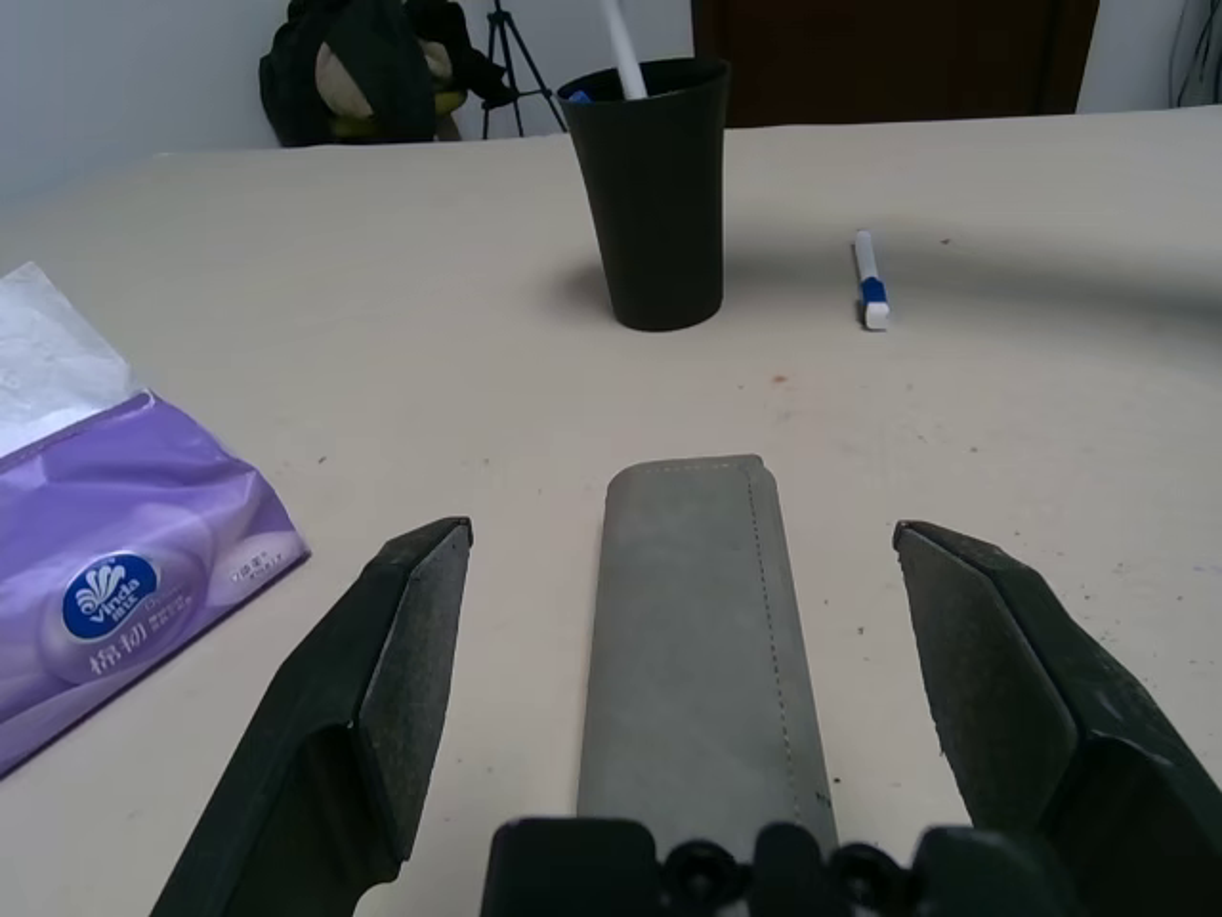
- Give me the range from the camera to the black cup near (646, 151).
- 32.4 cm
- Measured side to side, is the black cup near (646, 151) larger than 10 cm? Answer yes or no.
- no
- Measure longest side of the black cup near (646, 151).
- 13.1 cm
